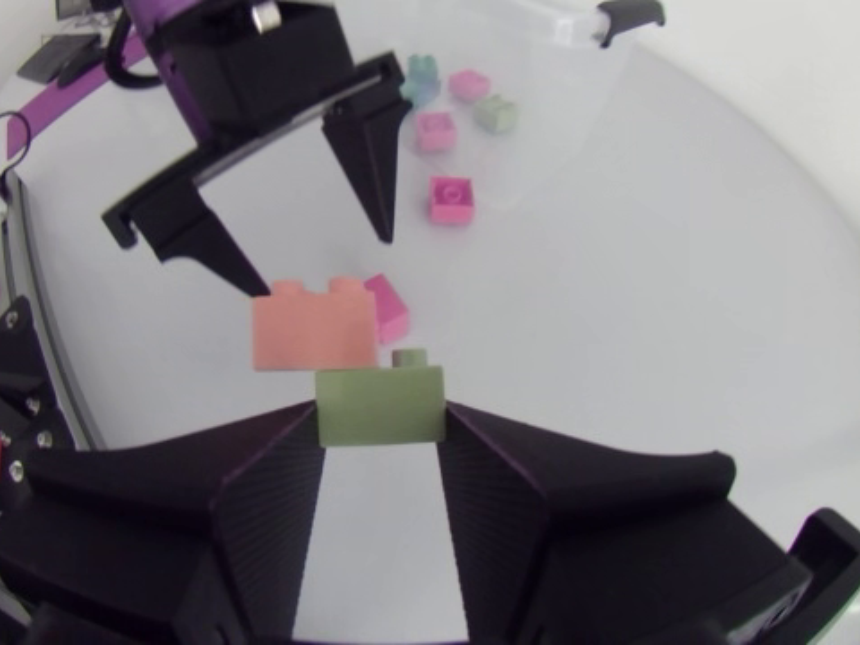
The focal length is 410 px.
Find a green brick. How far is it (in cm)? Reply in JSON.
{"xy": [380, 405], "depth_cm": 9.8}
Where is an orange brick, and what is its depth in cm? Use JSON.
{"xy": [314, 328], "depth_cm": 10.3}
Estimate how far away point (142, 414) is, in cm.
23.6
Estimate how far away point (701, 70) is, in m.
0.45
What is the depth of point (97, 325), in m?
0.27
